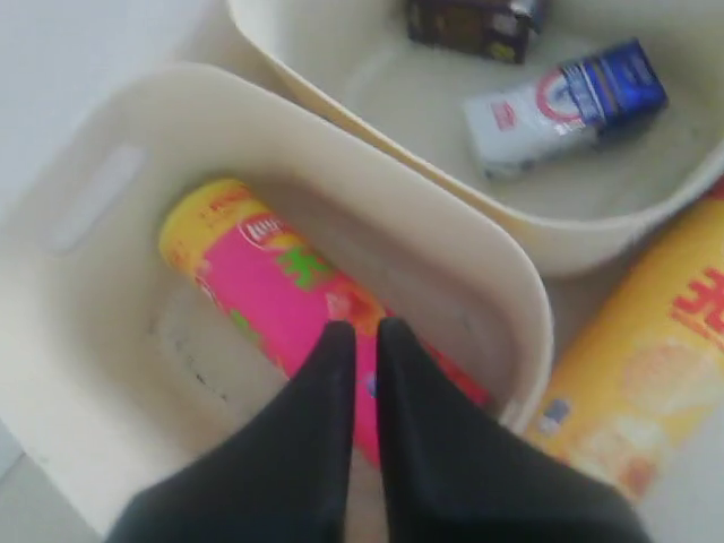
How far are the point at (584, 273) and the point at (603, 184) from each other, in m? The straight-line distance between the point at (584, 273) and the point at (603, 184) is 0.068 meters.
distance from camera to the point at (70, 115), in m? Seen from the camera, the point at (70, 115) lies at a depth of 0.280 meters.
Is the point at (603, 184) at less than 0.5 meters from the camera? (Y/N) Y
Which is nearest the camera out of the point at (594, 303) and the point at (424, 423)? Of the point at (594, 303) and the point at (424, 423), the camera is closer to the point at (424, 423).
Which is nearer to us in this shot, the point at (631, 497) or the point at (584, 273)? When the point at (631, 497) and the point at (584, 273) are compared by distance to the camera, the closer is the point at (631, 497).
